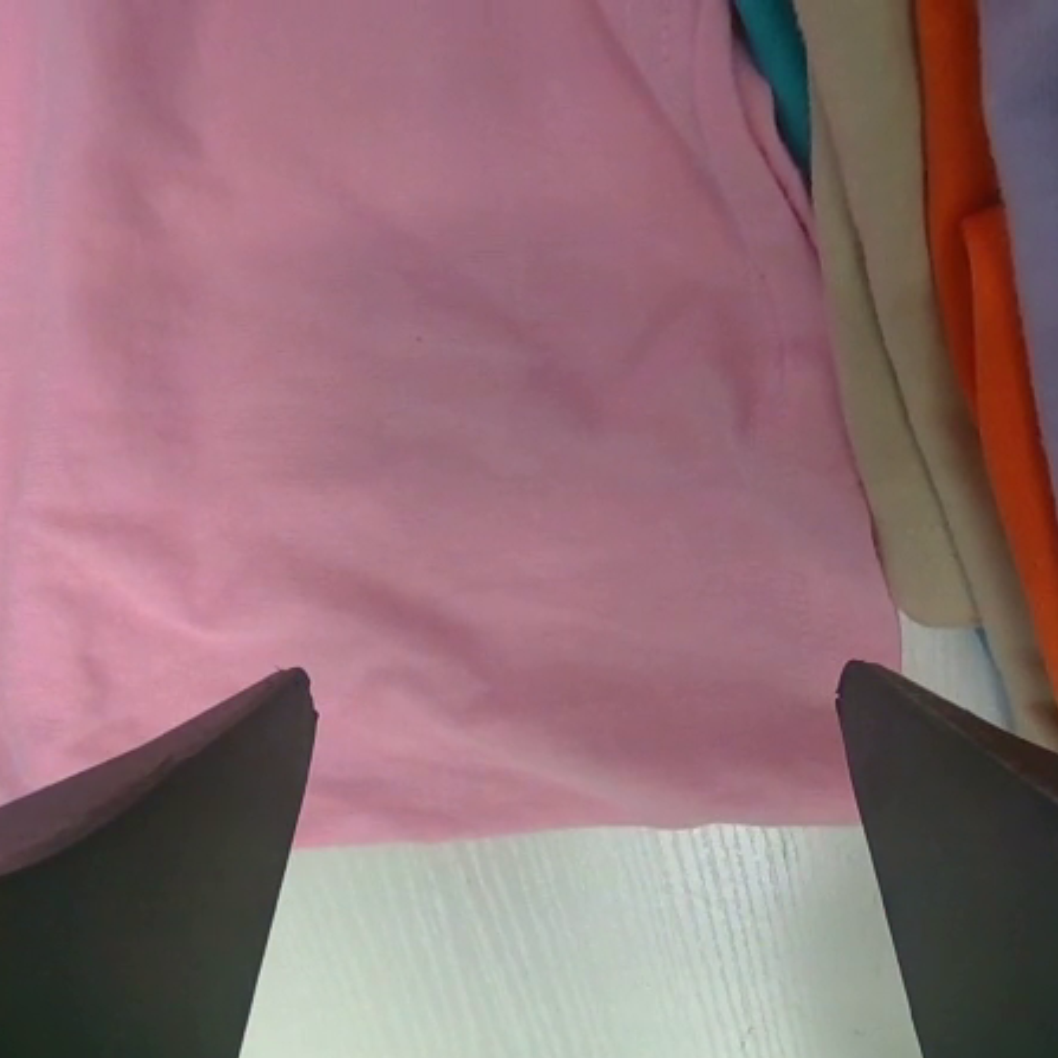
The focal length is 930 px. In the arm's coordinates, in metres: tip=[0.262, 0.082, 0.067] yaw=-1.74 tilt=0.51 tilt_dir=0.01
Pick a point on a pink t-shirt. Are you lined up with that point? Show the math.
Pink t-shirt: at (368, 344)
Where the gripper would land: (601, 570)
Error right in the image ≈ -0.047 m
Error up in the image ≈ 0.047 m
Image right, in the arm's axes = (cos(yaw), sin(yaw)) = (cos(-1.74), sin(-1.74)) = (-0.168, -0.986)
Image up, in the arm's axes = (-sin(yaw), cos(yaw)) = (0.986, -0.168)
Move = error right × image right + error up × image up = -0.047 × (-0.168, -0.986) + 0.047 × (0.986, -0.168) = (0.054, 0.038) m
Goal = tip + move = (0.262, 0.082) + (0.054, 0.038) = (0.316, 0.120) m
Distance to move = √(0.054² + 0.038²) = 0.066 m
Lined up (within 0.02 m)? 0.066 ≥ 0.02, so no
